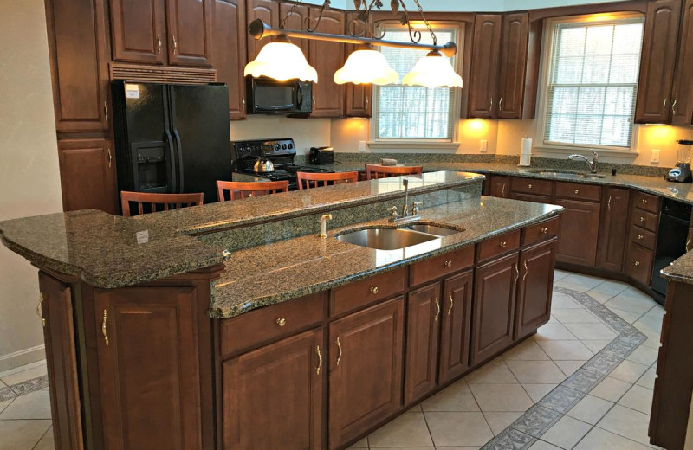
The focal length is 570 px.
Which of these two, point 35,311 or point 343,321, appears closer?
point 343,321

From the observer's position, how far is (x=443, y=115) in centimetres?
646

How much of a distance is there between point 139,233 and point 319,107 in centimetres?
402

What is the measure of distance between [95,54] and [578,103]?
15.1 feet

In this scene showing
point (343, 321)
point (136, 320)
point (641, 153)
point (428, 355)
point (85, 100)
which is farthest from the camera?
point (641, 153)

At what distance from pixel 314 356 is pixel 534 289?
6.40ft

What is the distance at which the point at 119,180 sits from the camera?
4.16 metres

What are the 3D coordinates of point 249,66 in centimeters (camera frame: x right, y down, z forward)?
(-42, -69, 250)

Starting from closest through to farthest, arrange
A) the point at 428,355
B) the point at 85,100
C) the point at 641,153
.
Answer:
the point at 428,355 → the point at 85,100 → the point at 641,153

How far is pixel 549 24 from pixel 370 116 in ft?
6.78

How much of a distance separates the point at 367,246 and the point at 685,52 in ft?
11.4

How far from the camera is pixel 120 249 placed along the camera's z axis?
6.03 ft

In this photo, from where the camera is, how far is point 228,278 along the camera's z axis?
7.40 feet

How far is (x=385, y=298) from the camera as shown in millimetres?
2566

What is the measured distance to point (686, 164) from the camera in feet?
16.5

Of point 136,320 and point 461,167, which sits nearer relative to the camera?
point 136,320

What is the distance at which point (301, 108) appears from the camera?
5621 millimetres

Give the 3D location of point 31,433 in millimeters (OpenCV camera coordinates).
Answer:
(-1497, 994, 2725)

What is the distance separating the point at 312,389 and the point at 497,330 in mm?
1538

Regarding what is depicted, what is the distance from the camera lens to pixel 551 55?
237 inches

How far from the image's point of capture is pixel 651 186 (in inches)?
189

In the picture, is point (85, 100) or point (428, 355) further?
point (85, 100)

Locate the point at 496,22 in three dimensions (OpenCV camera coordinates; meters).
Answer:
(1.54, -2.09, 5.89)
